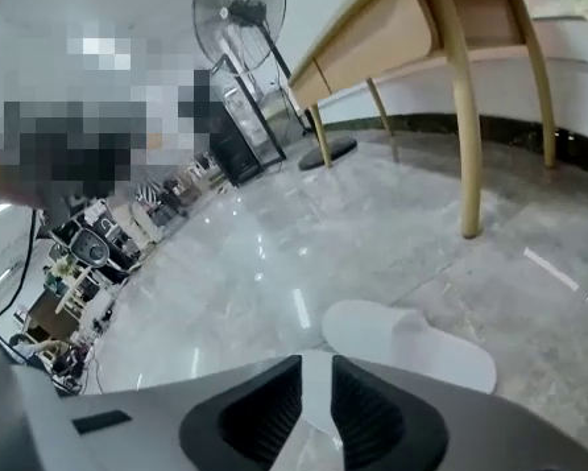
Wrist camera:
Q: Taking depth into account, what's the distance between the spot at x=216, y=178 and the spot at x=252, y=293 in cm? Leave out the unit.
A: 308.8
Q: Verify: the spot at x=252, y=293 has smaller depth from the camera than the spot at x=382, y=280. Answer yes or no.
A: No
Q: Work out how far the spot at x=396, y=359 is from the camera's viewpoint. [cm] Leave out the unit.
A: 21.5
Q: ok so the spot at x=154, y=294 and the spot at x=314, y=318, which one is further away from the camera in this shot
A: spot at x=154, y=294
